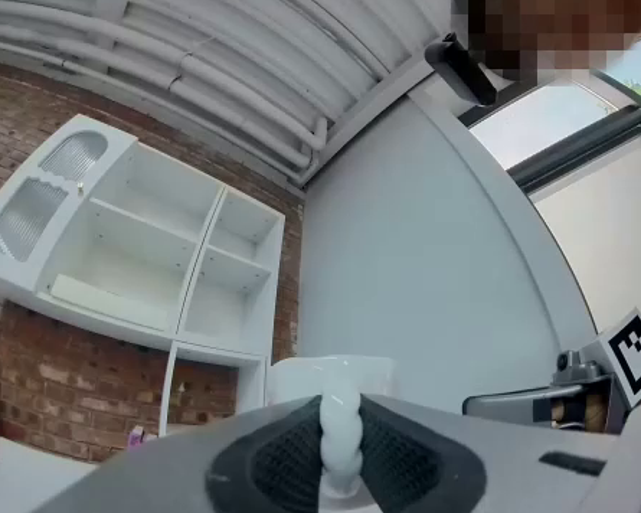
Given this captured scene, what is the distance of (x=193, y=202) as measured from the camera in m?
0.92

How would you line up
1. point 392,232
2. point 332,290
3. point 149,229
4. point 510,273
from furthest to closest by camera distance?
point 332,290 → point 392,232 → point 149,229 → point 510,273

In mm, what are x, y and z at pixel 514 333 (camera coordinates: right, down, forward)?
(516, 188, 429)

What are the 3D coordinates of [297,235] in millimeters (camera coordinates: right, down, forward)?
(-163, -149, 1548)

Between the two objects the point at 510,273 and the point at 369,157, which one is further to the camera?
the point at 369,157

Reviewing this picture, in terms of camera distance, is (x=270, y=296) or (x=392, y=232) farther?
(x=392, y=232)

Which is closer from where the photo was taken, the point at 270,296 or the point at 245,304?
the point at 270,296

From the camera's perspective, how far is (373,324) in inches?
31.73

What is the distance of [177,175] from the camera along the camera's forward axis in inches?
32.05

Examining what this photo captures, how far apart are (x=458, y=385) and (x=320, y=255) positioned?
38.20 inches

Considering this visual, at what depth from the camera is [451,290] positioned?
632 millimetres

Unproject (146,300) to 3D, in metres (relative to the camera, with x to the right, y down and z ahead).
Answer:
(-0.648, 0.142, 0.681)

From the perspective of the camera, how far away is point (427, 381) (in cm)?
56.0

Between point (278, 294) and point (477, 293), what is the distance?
959 mm

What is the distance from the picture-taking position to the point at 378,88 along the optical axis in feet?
4.45

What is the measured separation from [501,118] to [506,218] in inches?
36.67

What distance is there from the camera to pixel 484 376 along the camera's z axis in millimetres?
441

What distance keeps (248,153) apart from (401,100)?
45.17 inches

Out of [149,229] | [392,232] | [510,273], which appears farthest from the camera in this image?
[392,232]

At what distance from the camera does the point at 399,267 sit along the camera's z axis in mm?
833

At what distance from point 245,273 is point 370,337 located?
1.828 feet

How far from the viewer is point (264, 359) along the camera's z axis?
64.5 centimetres

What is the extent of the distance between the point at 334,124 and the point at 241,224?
1171 mm
